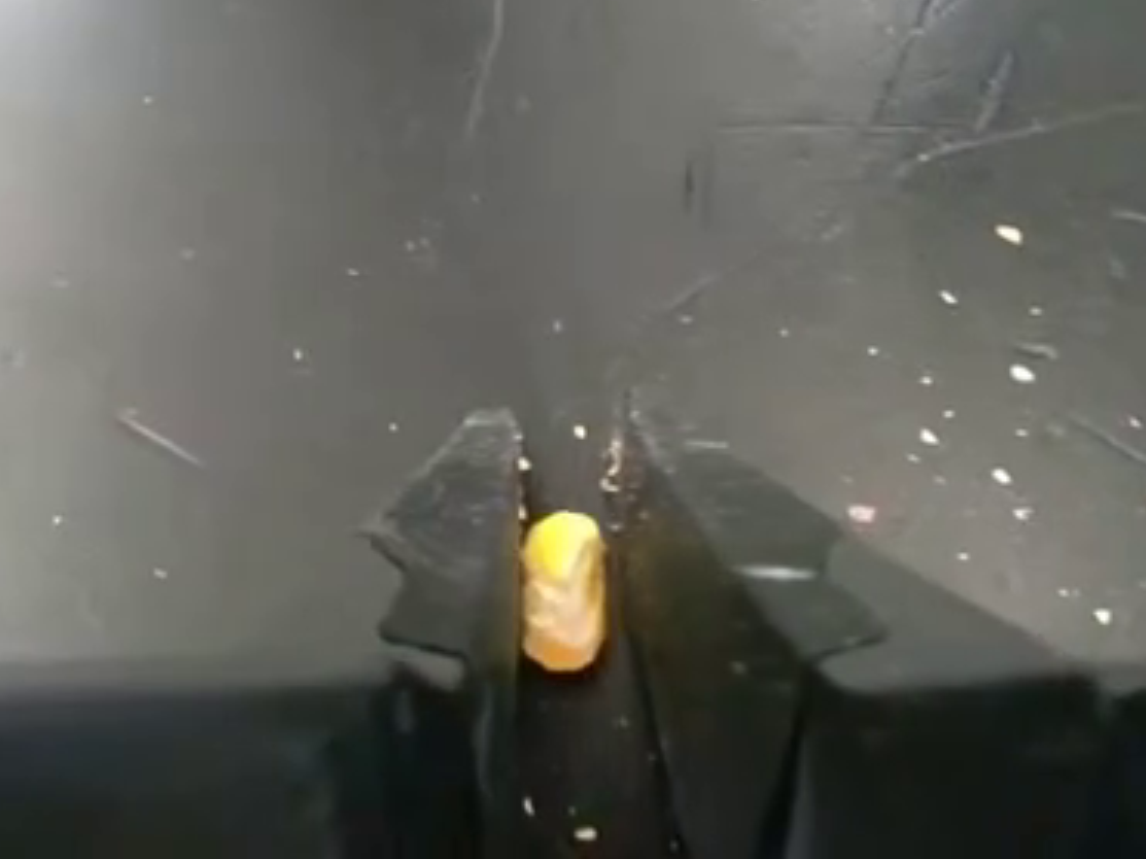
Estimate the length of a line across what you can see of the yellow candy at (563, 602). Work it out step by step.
Real span ≈ 1.6 cm
Edge pixels: (563, 514), (563, 672)
Apparent span = 672 − 514 = 158 px
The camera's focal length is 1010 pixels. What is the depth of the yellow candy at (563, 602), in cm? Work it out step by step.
Distance = focal length × real span ÷ apparent span = 1010 × 1.6 ÷ 158 = 10.2 cm
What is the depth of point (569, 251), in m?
0.121
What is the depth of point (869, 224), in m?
0.116
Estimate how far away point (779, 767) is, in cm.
6.7
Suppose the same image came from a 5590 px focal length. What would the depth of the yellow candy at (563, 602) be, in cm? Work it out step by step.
Distance = focal length × real span ÷ apparent span = 5590 × 1.6 ÷ 158 = 56.6 cm
